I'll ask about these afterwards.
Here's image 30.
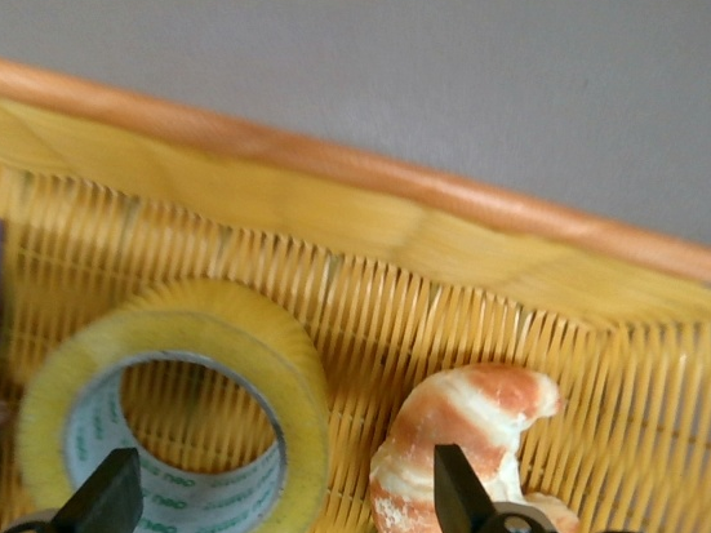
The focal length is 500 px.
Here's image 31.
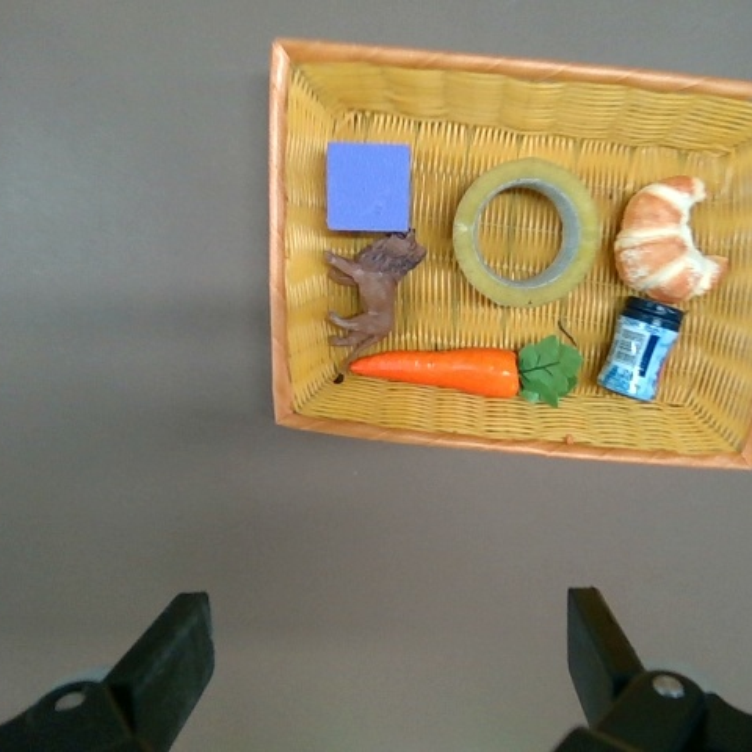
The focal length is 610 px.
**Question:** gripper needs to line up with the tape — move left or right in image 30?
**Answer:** left

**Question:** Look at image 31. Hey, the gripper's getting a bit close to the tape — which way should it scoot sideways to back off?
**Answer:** left

